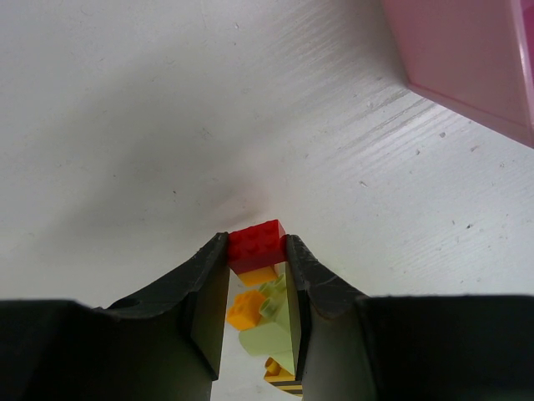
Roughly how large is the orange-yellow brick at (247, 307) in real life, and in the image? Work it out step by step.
Real size ≈ 2.1 cm
Edges: (237, 328), (256, 290)
Apparent size = √((256 - 237)² + (328 - 290)²) = 42 px
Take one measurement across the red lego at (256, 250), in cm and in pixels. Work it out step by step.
Real size ≈ 1.8 cm
Edges: (250, 227), (262, 267)
Apparent size = √((262 - 250)² + (267 - 227)²) = 42 px
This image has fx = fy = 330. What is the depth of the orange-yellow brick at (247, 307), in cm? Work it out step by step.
Depth = focal length · real size / apparent size = 330 · 2.1 / 42 = 16.5 cm
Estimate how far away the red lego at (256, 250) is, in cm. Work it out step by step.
Depth = focal length · real size / apparent size = 330 · 1.8 / 42 = 14.1 cm
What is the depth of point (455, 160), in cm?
16.3
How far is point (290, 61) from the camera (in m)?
0.133
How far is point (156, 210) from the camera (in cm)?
16.2
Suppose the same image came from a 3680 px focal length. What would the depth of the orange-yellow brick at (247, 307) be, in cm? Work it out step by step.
Depth = focal length · real size / apparent size = 3680 · 2.1 / 42 = 184.0 cm
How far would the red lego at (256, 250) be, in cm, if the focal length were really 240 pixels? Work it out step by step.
Depth = focal length · real size / apparent size = 240 · 1.8 / 42 = 10.3 cm
